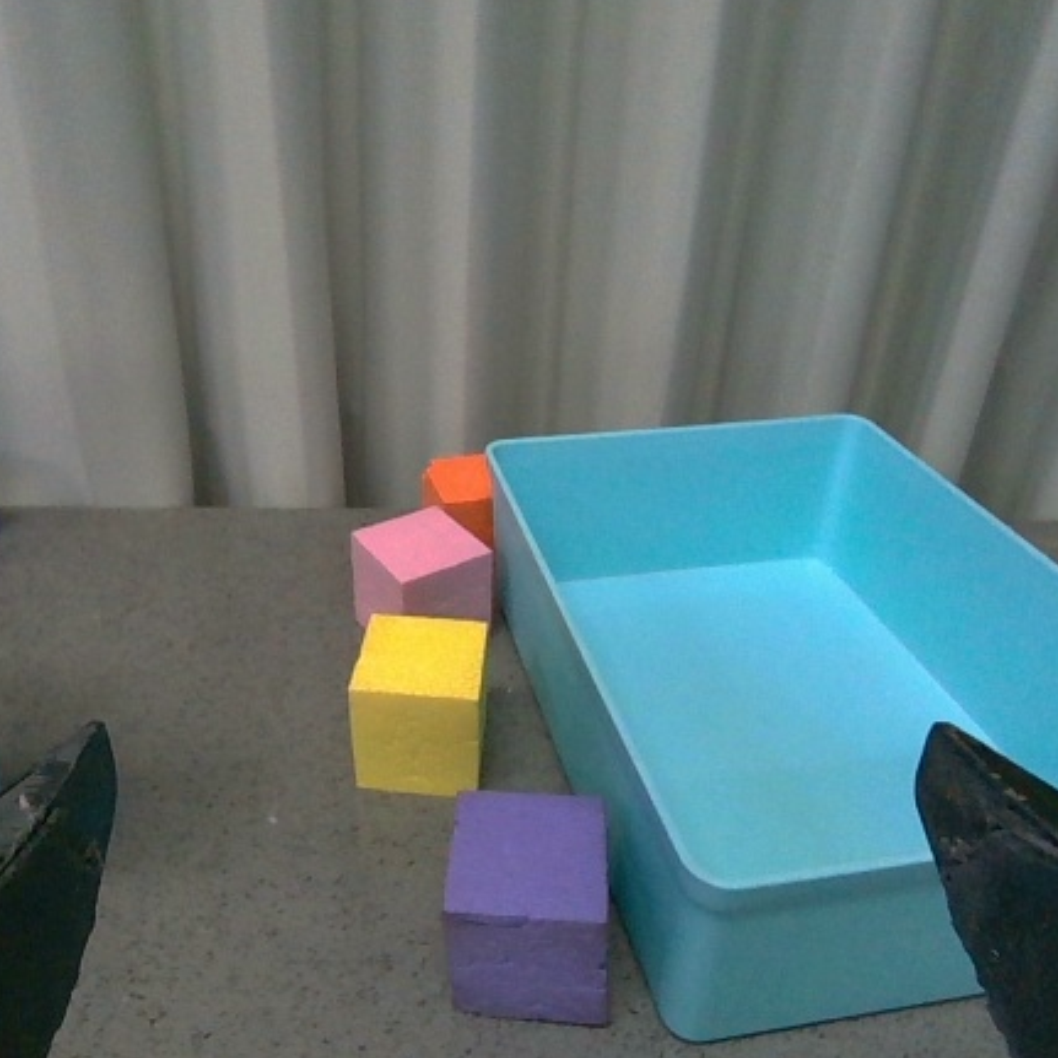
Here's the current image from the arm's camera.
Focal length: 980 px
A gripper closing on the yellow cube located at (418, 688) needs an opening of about 5.9 cm.
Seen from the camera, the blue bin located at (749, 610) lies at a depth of 57.9 cm.
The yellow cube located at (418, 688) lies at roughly 42.3 cm from the camera.
